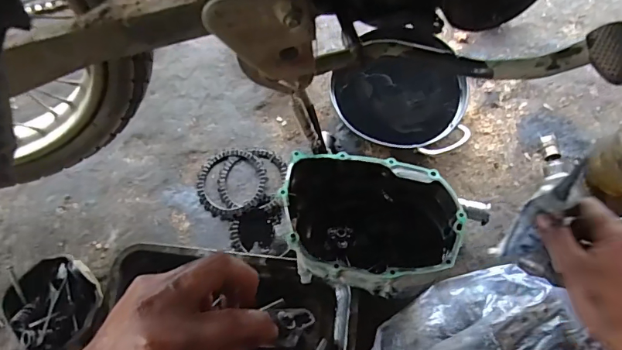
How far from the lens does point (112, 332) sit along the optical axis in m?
0.313

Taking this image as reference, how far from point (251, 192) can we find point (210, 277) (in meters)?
0.417

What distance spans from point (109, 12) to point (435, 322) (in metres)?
0.525

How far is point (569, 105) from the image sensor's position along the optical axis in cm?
75.3

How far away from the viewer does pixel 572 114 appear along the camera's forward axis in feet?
2.447

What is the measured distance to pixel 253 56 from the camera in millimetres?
435

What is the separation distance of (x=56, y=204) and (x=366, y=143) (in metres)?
0.504

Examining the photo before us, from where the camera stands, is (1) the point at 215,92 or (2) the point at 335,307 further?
(1) the point at 215,92

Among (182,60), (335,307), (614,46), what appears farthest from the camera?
(182,60)

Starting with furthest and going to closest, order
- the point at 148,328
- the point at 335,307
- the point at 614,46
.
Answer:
the point at 335,307, the point at 614,46, the point at 148,328

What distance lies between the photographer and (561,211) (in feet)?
1.467

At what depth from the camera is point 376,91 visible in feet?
2.476

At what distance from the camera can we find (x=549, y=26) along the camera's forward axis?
804 millimetres

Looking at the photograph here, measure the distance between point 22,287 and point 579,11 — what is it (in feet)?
3.259

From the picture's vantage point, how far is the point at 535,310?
1.807 ft

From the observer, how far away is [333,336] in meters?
0.641

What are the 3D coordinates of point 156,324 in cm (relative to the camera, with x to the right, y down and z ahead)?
(-9.9, 9.6, 29.2)

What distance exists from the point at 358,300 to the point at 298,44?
35.4cm

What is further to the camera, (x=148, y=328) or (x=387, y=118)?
(x=387, y=118)

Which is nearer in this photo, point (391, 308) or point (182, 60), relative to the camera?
point (391, 308)

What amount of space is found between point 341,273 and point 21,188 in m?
0.540

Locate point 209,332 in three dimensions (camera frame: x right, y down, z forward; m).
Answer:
(-0.067, 0.103, 0.298)

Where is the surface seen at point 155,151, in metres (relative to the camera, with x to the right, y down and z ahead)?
(-0.257, -0.039, 0.753)
